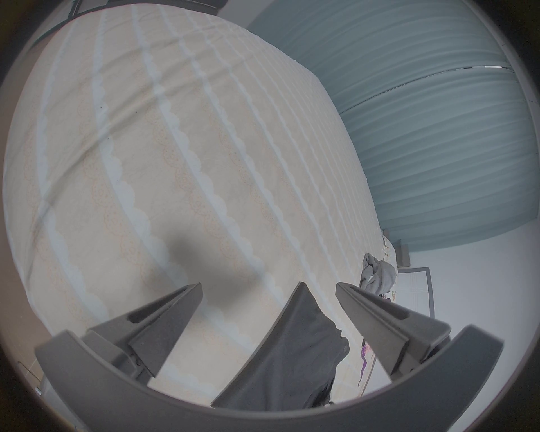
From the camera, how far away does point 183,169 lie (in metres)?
0.135

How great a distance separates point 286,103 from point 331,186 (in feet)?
0.840

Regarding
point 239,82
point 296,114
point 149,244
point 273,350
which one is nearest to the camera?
point 149,244

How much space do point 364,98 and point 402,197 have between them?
3.271 feet

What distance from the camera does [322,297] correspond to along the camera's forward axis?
267 millimetres

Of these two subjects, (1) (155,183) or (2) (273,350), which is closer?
(1) (155,183)

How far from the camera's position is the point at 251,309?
157mm

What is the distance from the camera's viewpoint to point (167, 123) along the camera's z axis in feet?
0.411

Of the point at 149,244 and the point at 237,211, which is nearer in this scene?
the point at 149,244

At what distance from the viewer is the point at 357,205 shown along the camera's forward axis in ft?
1.934

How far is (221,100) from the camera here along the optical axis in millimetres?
181

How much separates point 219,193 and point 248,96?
0.686ft

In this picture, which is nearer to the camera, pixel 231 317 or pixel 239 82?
pixel 231 317

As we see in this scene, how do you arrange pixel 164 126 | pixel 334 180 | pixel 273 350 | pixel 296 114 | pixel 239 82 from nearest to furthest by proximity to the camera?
pixel 164 126 < pixel 273 350 < pixel 239 82 < pixel 296 114 < pixel 334 180

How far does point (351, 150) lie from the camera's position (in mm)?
812

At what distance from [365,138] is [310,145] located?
1.192 meters

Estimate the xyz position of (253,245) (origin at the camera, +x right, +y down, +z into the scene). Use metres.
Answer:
(-0.019, 0.036, 0.179)

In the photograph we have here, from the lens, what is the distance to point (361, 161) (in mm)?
1219

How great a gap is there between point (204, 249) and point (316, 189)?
26.9 centimetres

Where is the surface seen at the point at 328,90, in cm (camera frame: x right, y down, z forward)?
(54.5, -116.7, 103.5)

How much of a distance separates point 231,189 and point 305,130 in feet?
0.991

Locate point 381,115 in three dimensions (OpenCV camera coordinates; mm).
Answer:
(966, -872, 903)

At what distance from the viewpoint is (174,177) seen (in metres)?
0.128
